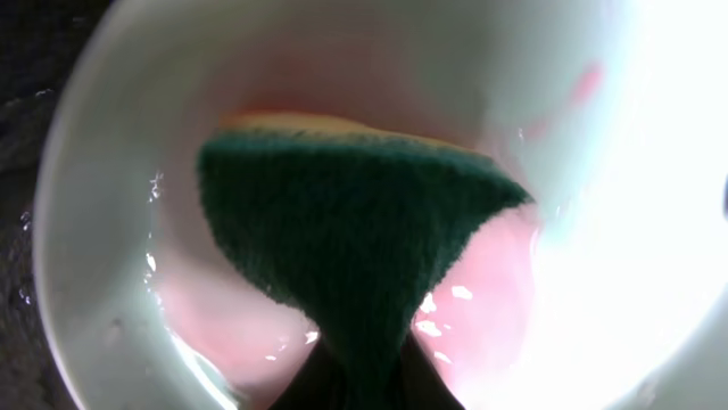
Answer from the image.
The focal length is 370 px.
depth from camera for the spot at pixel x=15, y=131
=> The spot at pixel x=15, y=131 is at a depth of 7.5 cm.
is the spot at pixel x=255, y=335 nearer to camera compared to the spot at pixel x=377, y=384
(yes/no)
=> No.
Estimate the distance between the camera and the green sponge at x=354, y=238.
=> The range from the camera to the green sponge at x=354, y=238 is 7.9 cm.
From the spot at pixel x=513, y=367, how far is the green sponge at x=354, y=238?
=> Measured in 3D, the distance from the spot at pixel x=513, y=367 to the green sponge at x=354, y=238 is 8.2 cm.
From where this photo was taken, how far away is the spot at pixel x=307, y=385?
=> The camera depth at the spot at pixel x=307, y=385 is 6.1 cm.
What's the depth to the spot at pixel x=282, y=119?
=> From the lens, the spot at pixel x=282, y=119 is about 8.4 cm away.
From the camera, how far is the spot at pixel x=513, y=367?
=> The photo places the spot at pixel x=513, y=367 at a depth of 12.2 cm.
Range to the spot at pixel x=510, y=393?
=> The spot at pixel x=510, y=393 sits 12.5 cm from the camera.
